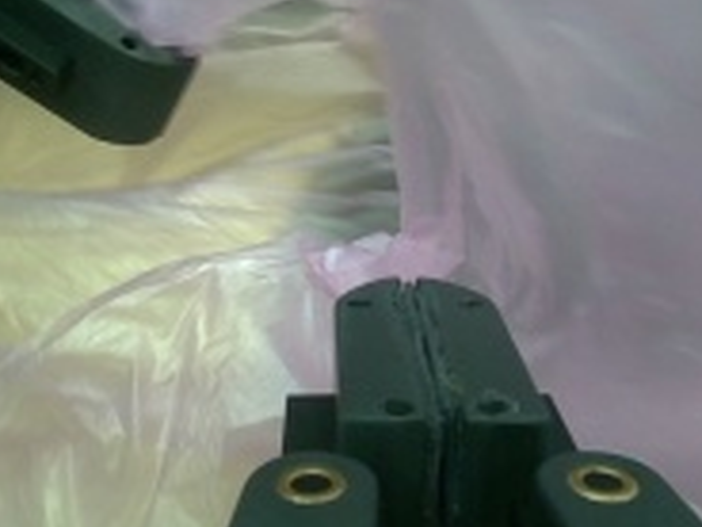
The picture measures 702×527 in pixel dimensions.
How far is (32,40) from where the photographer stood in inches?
5.17

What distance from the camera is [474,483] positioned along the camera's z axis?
0.254 ft

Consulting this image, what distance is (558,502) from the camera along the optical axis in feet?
0.219

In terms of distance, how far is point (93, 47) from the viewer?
130mm

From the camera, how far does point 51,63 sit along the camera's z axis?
0.130 meters

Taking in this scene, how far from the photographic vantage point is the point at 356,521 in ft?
0.210

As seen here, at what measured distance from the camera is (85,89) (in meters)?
0.137

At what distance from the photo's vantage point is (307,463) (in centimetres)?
7.1
